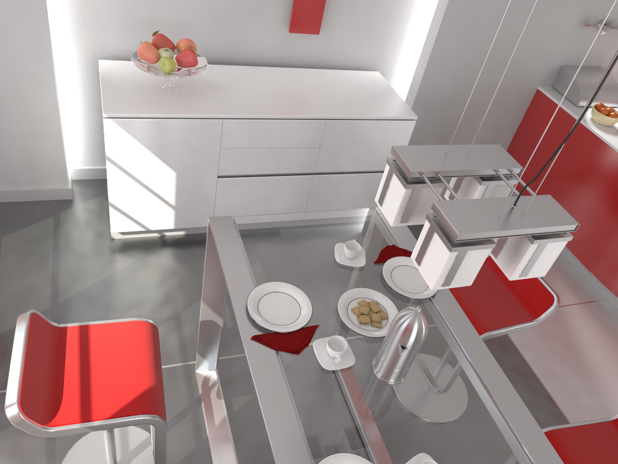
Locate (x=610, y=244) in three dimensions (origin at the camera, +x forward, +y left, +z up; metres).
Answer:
(3.57, -2.01, -0.08)

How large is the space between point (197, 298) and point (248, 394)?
2.17ft

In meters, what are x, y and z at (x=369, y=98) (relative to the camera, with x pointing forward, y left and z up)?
(3.34, -0.37, 0.83)

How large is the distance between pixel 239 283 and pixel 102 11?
6.66ft

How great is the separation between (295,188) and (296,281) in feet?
5.15

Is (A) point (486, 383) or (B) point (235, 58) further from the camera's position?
(B) point (235, 58)

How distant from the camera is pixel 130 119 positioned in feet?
8.88

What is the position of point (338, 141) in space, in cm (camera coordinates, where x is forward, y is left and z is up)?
(321, -18, 54)

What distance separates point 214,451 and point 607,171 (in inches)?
119

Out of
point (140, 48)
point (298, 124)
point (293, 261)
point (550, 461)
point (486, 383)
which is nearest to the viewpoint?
point (550, 461)

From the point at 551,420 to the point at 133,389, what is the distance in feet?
7.29

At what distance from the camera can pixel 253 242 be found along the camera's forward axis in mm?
1961

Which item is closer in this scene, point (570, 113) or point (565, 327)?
point (565, 327)

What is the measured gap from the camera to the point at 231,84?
10.3 feet

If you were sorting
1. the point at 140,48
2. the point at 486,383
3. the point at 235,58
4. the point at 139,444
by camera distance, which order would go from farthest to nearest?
the point at 235,58 > the point at 140,48 > the point at 139,444 > the point at 486,383

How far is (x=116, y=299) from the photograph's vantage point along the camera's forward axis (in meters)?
2.90

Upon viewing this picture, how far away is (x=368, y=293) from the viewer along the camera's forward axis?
186 cm

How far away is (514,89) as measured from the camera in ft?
13.1

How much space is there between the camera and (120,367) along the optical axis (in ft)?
5.80

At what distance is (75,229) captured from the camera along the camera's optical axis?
10.6 ft

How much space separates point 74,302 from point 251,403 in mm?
1093

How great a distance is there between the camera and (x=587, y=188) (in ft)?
12.2

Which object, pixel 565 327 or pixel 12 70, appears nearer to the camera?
pixel 12 70
